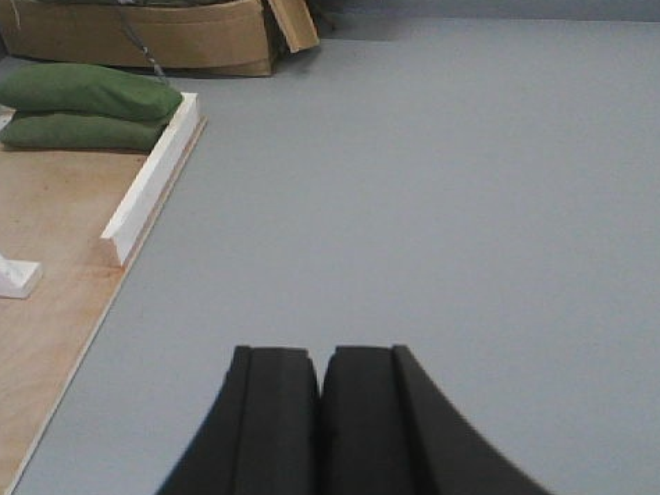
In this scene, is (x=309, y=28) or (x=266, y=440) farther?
(x=309, y=28)

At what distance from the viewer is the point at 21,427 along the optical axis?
1168mm

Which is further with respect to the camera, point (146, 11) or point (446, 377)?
point (146, 11)

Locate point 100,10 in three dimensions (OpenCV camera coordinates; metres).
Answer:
(-0.705, -0.730, 2.082)

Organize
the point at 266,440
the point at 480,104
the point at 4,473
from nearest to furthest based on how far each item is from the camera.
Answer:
the point at 266,440 < the point at 4,473 < the point at 480,104

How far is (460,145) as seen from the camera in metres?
1.88

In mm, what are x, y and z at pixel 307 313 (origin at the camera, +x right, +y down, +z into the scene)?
(-45, 132, 1384)

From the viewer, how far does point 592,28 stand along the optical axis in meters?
2.48

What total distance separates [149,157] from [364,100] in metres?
0.72

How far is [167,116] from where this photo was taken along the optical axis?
1792mm

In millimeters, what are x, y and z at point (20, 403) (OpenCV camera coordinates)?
(-536, 270, 1205)

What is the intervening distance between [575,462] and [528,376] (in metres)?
0.18

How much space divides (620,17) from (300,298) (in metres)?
1.84

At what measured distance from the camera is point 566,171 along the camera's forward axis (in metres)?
1.77

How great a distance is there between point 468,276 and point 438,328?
0.18 metres

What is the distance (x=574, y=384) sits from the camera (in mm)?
1246

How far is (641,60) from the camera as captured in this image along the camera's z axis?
2270 mm

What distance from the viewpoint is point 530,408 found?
3.959ft

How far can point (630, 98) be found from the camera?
2069 mm

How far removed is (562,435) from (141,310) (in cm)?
81.9

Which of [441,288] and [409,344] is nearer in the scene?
[409,344]

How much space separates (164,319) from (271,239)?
1.045ft

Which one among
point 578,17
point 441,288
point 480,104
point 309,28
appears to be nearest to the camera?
point 441,288
